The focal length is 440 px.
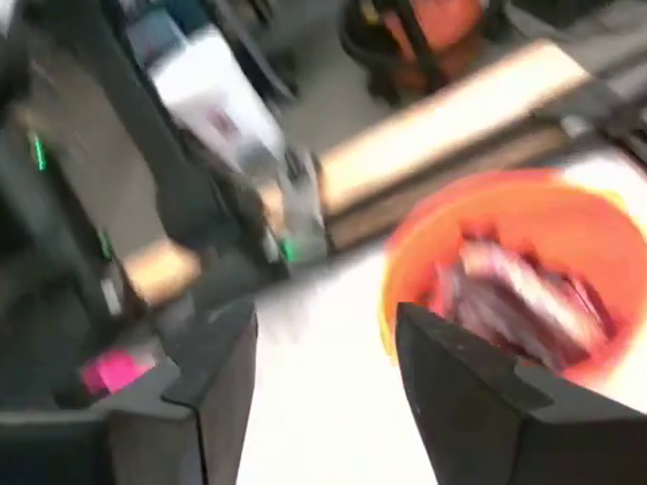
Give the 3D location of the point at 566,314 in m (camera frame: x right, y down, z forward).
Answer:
(0.130, 0.039, 0.246)

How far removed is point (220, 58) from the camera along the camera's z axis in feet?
6.418

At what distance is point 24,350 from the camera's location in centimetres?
20.6

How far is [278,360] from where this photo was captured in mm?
446

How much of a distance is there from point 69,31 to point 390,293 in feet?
1.264

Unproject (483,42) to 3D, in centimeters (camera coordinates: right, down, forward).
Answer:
(59.5, -75.3, 169.3)

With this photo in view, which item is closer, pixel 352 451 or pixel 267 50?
pixel 352 451

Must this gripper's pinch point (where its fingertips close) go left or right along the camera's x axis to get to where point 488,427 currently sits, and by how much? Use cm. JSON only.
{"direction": "right", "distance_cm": 2.4}

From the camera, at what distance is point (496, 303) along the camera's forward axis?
0.869 ft

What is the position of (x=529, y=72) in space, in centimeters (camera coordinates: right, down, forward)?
(23.4, -19.6, 52.1)

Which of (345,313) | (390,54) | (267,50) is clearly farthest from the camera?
(267,50)

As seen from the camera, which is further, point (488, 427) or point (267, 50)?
point (267, 50)

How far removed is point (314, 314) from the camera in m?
0.460

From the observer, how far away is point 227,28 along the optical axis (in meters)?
2.177

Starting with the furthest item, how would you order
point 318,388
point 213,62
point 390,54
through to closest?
point 213,62 → point 390,54 → point 318,388

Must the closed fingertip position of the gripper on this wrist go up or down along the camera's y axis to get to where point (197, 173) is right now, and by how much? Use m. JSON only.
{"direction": "up", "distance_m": 0.085}

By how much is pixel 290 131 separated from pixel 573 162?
1.969 m

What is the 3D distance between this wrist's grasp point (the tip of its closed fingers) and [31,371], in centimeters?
18.6

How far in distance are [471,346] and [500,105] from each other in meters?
0.490

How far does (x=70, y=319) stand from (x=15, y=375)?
42 millimetres

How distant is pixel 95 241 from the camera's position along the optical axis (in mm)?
224

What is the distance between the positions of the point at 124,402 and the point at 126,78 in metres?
0.424

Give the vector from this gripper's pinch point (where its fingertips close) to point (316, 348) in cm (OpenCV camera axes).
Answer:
(-0.9, 8.6, 32.5)

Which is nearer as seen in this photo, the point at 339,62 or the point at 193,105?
the point at 193,105

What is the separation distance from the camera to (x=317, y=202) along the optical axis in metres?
0.528

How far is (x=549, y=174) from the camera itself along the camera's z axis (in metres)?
0.421

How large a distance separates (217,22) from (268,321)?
2103mm
